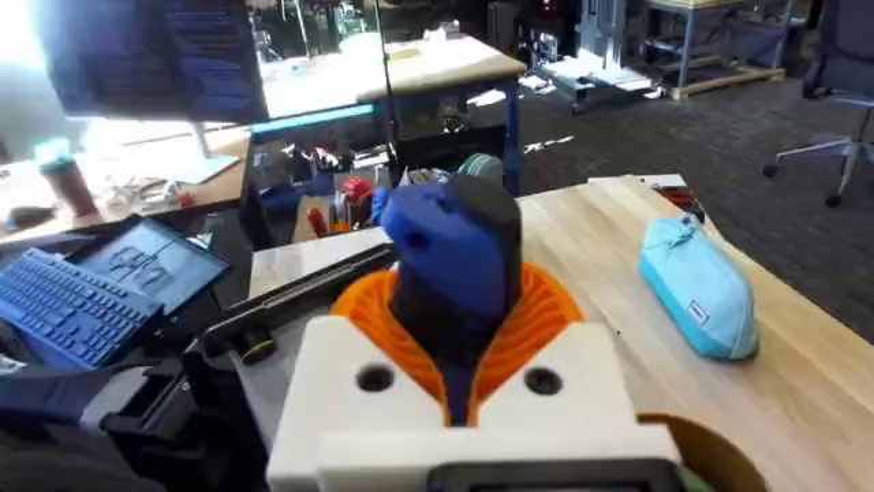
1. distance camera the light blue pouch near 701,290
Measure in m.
It's about 0.625 m away.
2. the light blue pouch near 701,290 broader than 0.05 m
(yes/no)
Yes.
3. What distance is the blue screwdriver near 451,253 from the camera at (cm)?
Roughly 13.9 cm from the viewpoint.
